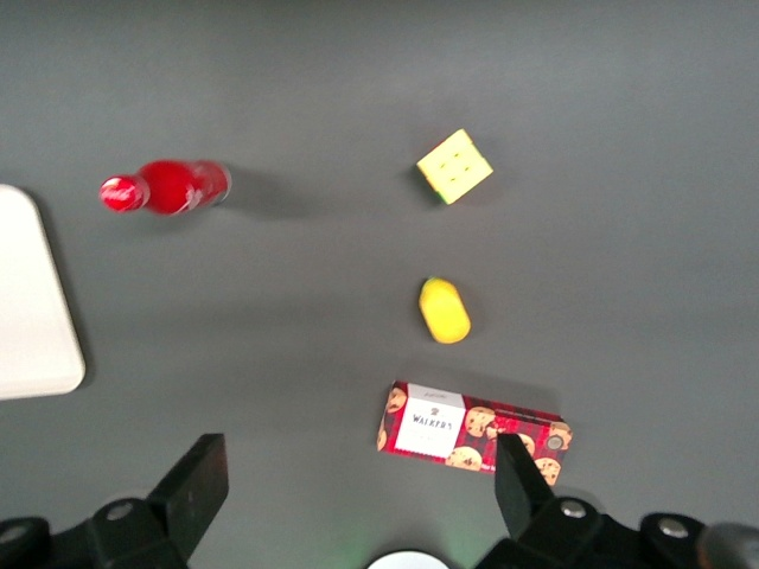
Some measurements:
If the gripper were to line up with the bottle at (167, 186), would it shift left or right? left
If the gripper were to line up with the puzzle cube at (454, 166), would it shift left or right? right
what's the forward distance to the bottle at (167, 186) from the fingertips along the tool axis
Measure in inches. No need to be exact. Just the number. 11
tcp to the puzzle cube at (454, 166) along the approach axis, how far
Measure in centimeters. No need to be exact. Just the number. 35
